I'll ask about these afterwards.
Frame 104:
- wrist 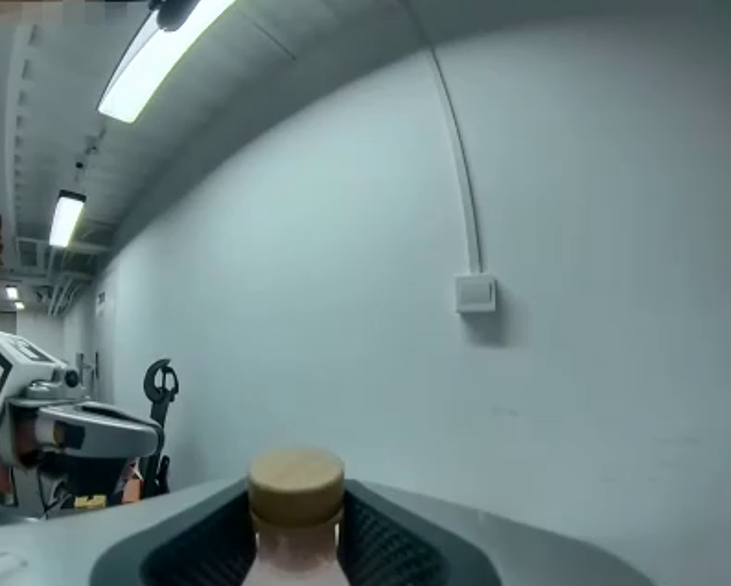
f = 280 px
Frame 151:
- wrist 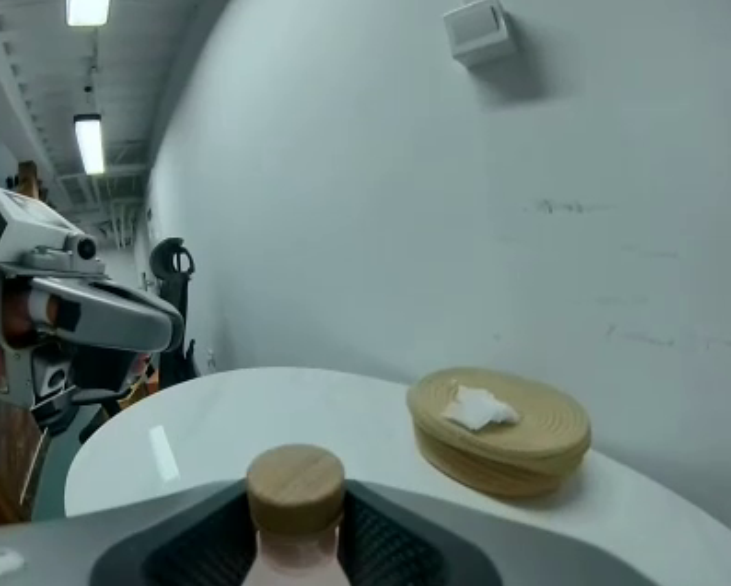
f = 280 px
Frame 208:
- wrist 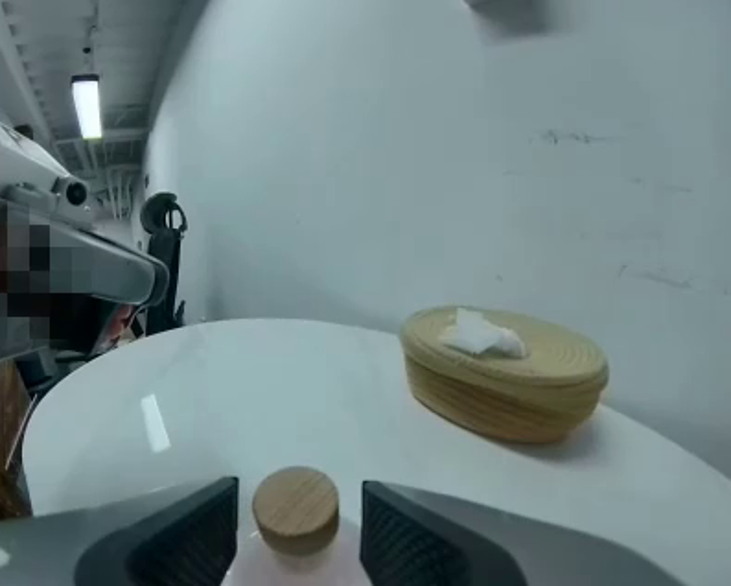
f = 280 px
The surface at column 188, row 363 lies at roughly 39.2 cm from the camera.
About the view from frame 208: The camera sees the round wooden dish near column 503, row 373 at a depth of 22.9 cm.
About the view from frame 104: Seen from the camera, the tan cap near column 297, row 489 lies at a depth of 6.6 cm.
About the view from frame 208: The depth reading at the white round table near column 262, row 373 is 37.5 cm.
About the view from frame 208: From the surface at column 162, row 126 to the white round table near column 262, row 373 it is 259.9 cm.
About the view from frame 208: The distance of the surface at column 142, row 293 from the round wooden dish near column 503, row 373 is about 27.1 cm.
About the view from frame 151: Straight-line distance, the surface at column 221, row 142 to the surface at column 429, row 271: 108.6 cm.
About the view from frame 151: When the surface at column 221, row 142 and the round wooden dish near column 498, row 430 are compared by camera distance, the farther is the surface at column 221, row 142.
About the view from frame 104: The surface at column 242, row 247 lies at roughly 114.3 cm from the camera.
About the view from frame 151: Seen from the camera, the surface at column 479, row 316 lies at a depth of 46.2 cm.
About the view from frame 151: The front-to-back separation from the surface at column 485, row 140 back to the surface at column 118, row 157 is 200.2 cm.
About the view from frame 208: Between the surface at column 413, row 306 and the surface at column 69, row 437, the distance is 57.2 cm.
